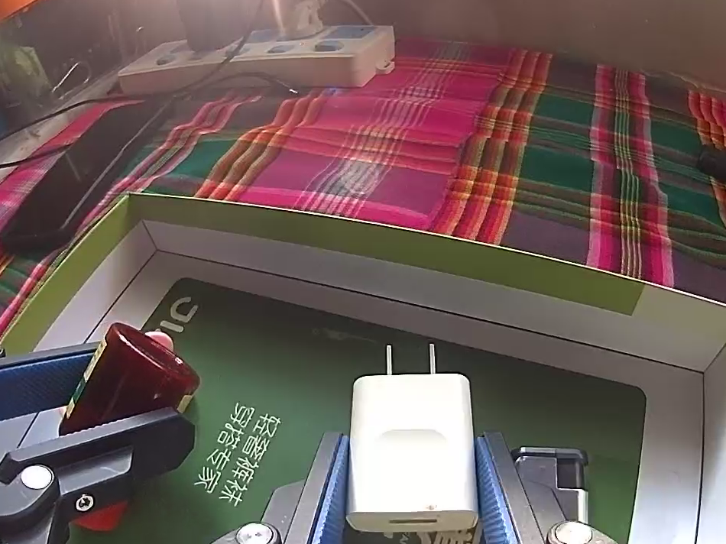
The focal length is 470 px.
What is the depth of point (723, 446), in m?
0.11
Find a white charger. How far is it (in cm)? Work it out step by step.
Location: (413, 429)
Edges: (350, 439), (473, 436)
Span in pixels = √((473 − 350)² + (439 − 436)²) = 123 px
Real span ≈ 3.1 cm
Distance = focal length × real span ÷ span in pixels = 470 × 3.1 ÷ 123 = 11.8 cm
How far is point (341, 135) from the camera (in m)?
0.25
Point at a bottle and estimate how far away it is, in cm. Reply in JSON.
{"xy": [137, 374], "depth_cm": 10.7}
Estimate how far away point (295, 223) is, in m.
0.16
